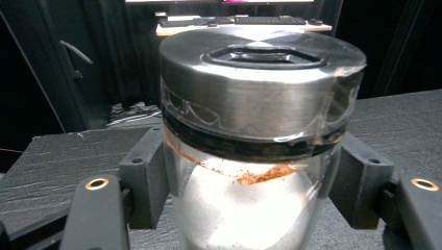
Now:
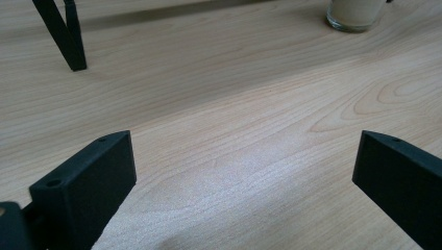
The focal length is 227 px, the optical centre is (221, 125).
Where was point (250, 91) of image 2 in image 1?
out of view
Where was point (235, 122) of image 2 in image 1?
out of view
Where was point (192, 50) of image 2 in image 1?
out of view
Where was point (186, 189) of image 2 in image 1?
out of view
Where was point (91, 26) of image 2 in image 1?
out of view
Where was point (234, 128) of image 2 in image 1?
out of view
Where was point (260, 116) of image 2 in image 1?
out of view
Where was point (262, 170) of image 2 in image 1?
out of view
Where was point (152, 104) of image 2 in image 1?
out of view
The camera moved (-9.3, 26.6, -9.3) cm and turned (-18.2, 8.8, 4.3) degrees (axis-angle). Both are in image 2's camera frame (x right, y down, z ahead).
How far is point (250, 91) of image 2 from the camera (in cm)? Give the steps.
In image 1: out of view, so can't triangulate
Estimated depth: about 25.6 cm
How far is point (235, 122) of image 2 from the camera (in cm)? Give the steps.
In image 1: out of view, so can't triangulate
Estimated depth: about 22.0 cm
